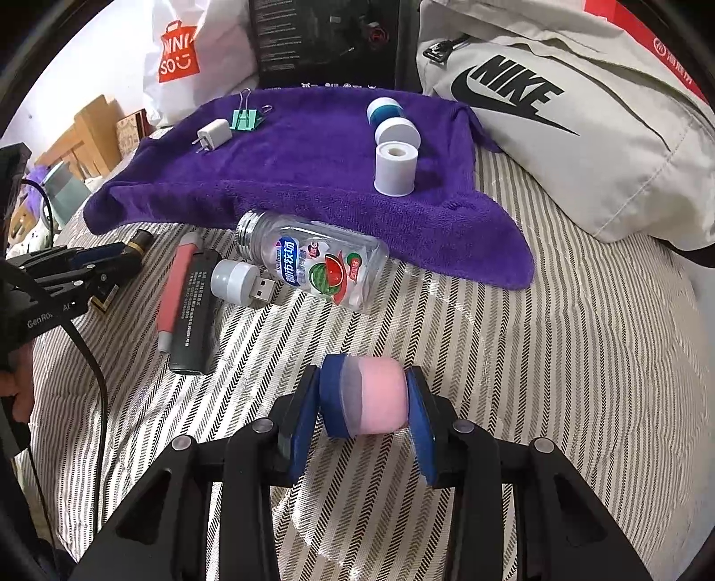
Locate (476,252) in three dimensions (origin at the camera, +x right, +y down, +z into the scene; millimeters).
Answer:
(61, -28, 138)

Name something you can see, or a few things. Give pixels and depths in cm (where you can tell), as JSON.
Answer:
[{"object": "striped bed cover", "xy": [559, 358], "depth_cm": 12.8}, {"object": "black lighter", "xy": [193, 313], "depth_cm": 13.0}, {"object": "clear candy bottle", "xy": [313, 264]}, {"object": "USB night light", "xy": [239, 282], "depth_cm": 12.7}, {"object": "pink utility knife", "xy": [177, 286], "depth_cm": 13.9}]

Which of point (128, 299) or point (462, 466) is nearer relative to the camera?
point (462, 466)

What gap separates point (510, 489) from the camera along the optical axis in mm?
94

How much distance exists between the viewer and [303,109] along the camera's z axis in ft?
0.85

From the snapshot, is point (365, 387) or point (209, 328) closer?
point (365, 387)

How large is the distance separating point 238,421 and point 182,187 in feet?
0.52

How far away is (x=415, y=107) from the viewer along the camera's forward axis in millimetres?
232

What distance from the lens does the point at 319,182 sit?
7.54 inches

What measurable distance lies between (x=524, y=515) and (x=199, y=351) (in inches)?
5.93

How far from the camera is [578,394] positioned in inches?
4.57

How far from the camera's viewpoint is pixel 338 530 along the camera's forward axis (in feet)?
0.29

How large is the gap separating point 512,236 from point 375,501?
0.496 ft

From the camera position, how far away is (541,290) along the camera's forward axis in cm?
15.0

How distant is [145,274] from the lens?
15.9cm

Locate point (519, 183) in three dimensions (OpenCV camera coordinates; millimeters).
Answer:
(144, -111, 208)

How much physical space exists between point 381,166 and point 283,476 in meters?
0.18

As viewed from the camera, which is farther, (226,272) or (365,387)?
(226,272)
